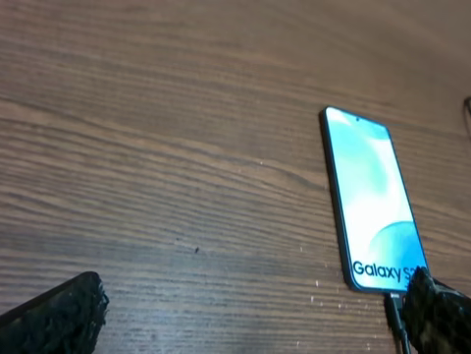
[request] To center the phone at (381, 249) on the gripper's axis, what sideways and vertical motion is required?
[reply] right by 0.086 m and down by 0.073 m
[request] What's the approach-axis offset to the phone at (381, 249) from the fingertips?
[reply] 0.110 m
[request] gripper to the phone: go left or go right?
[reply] right
